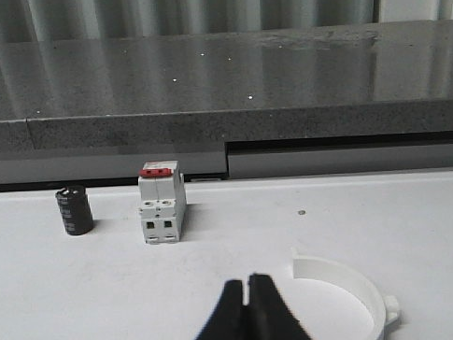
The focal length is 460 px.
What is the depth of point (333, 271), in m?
0.395
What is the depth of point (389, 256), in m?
0.431
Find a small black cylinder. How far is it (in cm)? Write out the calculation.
Position in the image: (72, 198)
Edges: (68, 186), (82, 233)
Apparent size = √((82 − 68)² + (233 − 186)²) = 49 px
Real size ≈ 5.3 cm
Distance from the camera = focal length × real size / apparent size = 460 × 5.3 / 49 = 49.8 cm
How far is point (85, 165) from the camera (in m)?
0.584
